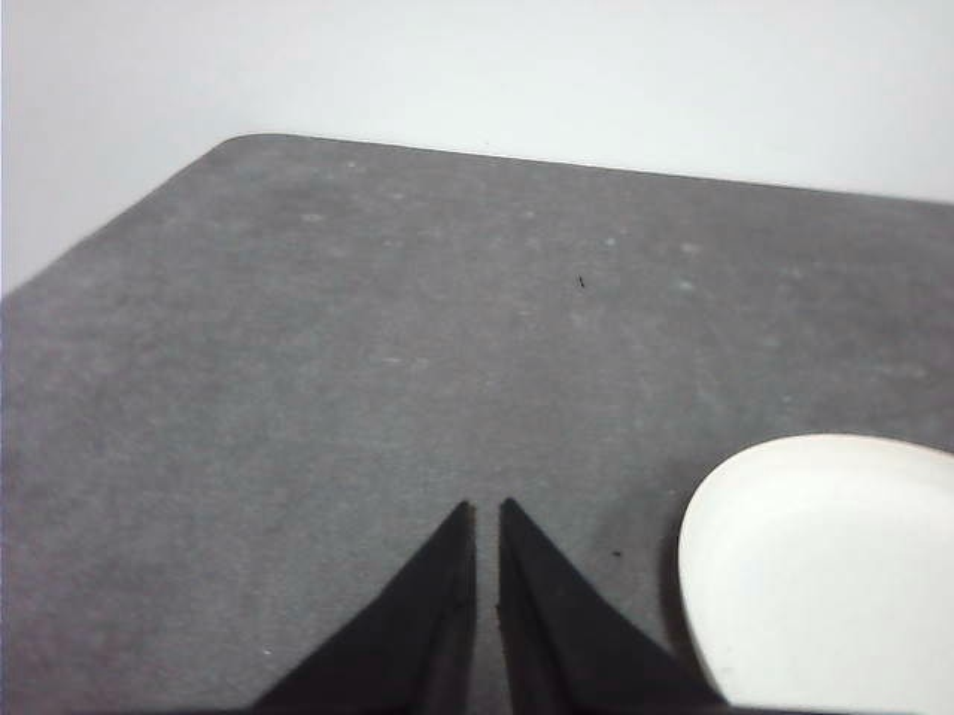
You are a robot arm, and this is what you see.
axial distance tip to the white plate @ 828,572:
12.4 cm
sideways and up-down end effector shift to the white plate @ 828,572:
right 13.7 cm, down 10.8 cm
